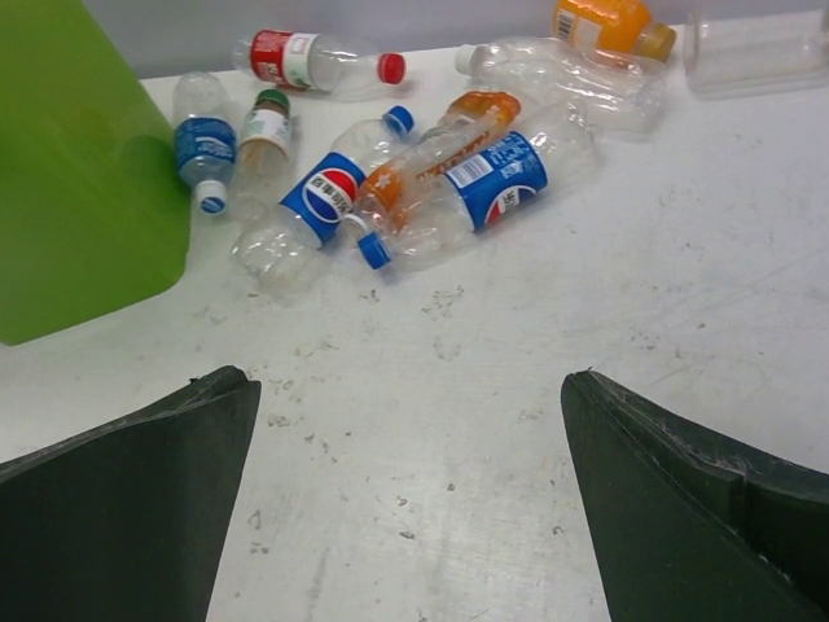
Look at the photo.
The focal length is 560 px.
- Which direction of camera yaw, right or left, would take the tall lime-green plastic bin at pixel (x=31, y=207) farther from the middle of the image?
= right
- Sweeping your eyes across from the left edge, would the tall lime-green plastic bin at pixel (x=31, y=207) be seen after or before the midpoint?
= before
